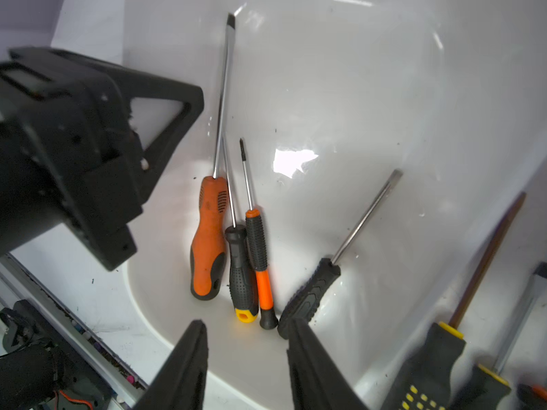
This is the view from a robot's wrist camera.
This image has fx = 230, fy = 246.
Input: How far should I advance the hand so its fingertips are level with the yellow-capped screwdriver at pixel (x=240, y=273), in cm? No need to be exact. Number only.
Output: 8
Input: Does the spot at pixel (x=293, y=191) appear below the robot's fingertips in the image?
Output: no
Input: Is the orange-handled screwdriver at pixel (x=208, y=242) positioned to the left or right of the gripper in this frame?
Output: left
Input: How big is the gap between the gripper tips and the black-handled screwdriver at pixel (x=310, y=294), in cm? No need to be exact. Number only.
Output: 10
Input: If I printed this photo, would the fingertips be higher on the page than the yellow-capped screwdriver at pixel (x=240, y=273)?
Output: no
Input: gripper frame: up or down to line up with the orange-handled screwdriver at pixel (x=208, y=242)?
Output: down
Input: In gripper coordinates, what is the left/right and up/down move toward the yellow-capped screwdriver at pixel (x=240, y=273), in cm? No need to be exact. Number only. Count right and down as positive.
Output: [-1, 4]
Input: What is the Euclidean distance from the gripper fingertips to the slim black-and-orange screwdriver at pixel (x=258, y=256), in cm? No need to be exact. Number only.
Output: 9
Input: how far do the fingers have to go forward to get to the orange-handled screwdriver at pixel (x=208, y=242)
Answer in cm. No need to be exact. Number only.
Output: 9
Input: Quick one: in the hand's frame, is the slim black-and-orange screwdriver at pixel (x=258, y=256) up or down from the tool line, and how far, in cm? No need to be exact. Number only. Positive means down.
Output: 3
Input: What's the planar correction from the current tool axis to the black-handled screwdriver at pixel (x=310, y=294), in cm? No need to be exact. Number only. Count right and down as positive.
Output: [5, 5]
